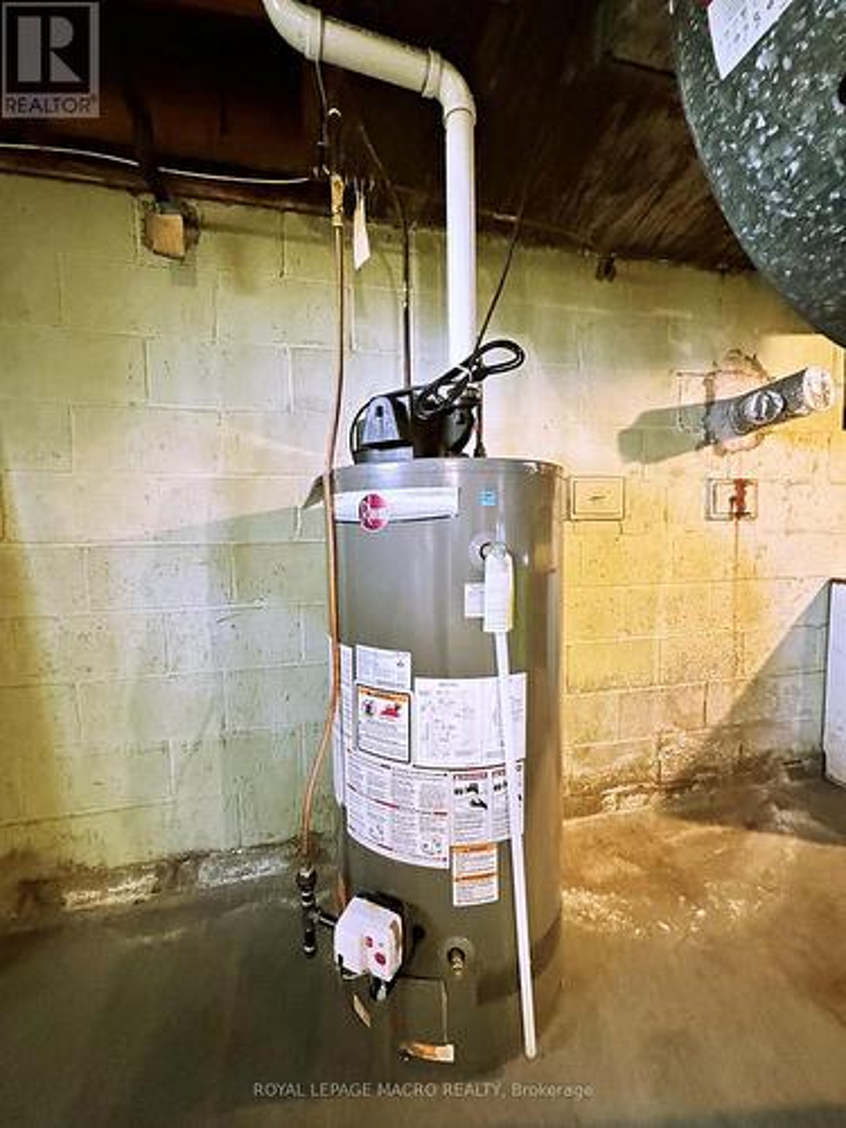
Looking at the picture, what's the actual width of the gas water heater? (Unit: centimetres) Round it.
50 centimeters
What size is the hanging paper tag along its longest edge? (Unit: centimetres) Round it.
22 centimeters
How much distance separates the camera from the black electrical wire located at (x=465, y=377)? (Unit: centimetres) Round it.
140 centimeters
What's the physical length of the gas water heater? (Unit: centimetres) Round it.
151 centimeters
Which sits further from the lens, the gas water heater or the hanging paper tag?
the hanging paper tag
